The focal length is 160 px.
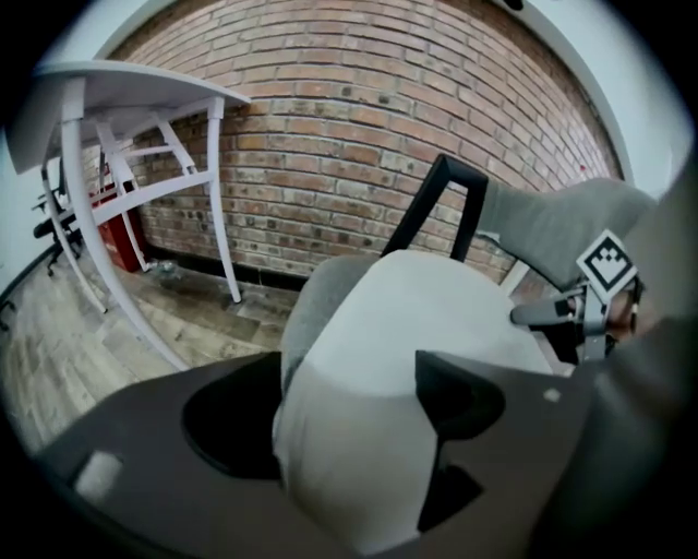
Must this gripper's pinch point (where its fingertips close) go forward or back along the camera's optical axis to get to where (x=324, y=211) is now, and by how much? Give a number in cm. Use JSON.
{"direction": "forward", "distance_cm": 43.9}

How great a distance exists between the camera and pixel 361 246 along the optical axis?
628 millimetres

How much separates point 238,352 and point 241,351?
0.043ft

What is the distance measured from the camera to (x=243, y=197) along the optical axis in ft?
1.683

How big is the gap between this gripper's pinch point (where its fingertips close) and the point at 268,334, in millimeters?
606

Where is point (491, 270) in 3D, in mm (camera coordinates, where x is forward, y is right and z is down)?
(661, 686, -24)

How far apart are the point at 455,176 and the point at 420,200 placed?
74 mm

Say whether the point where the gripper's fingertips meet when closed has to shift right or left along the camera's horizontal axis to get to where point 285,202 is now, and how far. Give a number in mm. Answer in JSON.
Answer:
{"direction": "left", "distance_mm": 238}

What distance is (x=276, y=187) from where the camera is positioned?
49.7 cm

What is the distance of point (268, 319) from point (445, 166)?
0.738 metres

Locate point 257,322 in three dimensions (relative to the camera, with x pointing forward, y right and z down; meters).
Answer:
(0.611, -0.380, 0.195)

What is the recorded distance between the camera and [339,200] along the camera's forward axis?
1.724 feet

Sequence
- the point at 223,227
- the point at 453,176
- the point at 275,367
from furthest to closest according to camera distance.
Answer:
the point at 223,227, the point at 453,176, the point at 275,367

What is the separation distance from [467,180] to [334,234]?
459 millimetres

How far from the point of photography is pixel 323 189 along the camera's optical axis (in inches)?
19.87

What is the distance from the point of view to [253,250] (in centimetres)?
65.2

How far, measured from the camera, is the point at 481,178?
0.217 meters

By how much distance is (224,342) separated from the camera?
1.682 feet

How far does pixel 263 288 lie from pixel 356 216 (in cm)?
55.1

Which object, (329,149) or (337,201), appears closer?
(329,149)

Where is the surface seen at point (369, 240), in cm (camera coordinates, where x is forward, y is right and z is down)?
(61.1, 7.0, -13.0)

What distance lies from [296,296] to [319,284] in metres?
0.613

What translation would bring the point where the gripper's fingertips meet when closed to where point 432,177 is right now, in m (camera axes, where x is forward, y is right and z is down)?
(0.111, 0.120, -0.207)

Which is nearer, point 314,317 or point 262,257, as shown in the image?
point 314,317

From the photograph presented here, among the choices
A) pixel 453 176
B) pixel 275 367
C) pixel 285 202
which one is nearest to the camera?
pixel 275 367

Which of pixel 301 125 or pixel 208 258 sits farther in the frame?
pixel 208 258

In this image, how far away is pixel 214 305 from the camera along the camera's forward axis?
60.8cm
